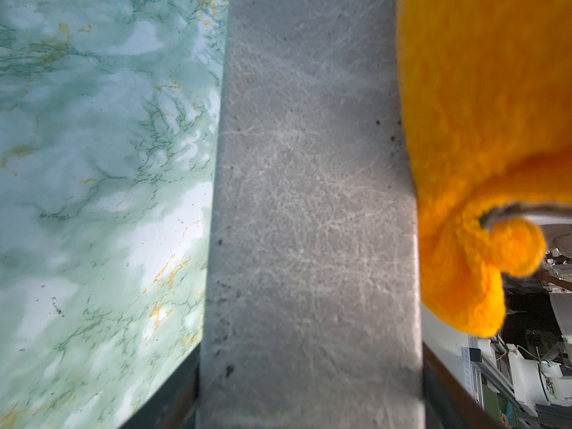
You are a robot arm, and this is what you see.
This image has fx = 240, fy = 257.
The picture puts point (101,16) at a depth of 10 inches.
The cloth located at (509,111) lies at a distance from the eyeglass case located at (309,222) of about 2 inches.
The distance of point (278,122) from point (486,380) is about 40 inches.
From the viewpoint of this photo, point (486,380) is 28 inches away.
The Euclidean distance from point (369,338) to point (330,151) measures 2 inches.
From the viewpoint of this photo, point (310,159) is 3 inches away.
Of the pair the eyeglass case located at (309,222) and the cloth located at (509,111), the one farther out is the eyeglass case.
